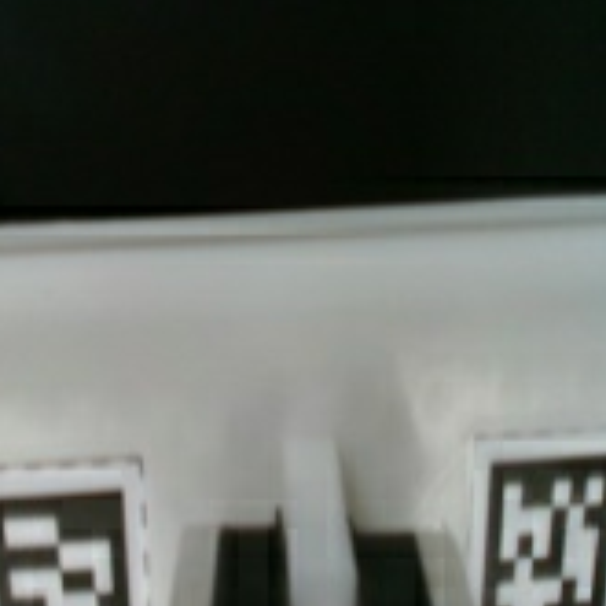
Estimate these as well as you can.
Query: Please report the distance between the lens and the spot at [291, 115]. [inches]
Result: ~5 inches
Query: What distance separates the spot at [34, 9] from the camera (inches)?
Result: ~5 inches
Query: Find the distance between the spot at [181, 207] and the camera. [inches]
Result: ~5 inches
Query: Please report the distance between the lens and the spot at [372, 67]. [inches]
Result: ~6 inches
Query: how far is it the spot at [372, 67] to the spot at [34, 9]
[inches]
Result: ~3 inches
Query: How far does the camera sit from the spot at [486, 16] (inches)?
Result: ~6 inches
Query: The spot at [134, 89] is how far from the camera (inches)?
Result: ~5 inches
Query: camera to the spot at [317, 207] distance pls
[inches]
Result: ~6 inches
